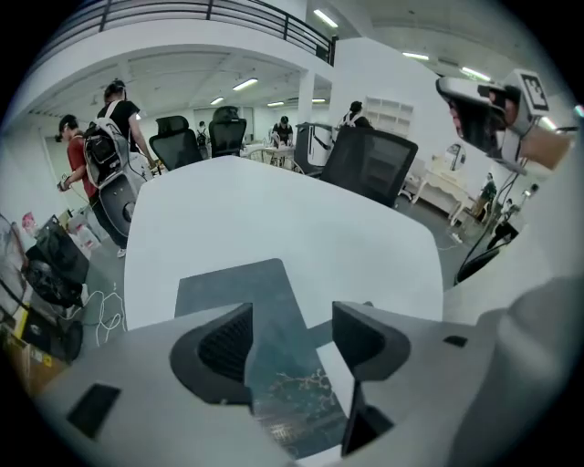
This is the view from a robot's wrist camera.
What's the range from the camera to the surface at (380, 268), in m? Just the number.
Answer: 0.203
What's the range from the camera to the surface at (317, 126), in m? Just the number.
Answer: 2.244
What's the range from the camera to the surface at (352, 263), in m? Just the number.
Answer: 0.211
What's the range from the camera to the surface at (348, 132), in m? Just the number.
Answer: 0.735
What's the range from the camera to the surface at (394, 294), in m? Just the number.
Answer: 0.167
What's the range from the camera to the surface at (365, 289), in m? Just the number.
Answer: 0.175
